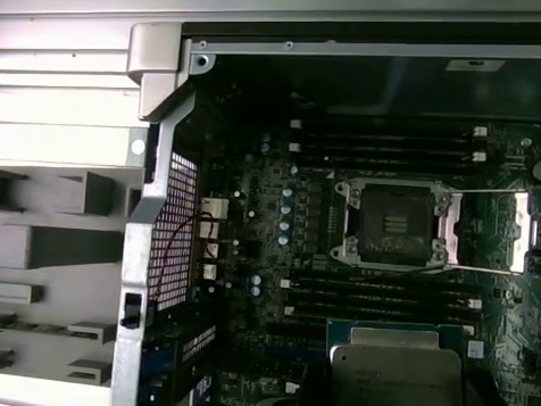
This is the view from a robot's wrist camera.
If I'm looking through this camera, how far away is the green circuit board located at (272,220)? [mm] 374
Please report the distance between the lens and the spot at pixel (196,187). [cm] 35.2
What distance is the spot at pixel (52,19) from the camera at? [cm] 44.6
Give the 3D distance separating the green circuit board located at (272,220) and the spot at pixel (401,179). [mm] 109
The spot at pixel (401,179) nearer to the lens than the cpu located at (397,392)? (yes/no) no
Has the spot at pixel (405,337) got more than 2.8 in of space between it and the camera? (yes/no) yes
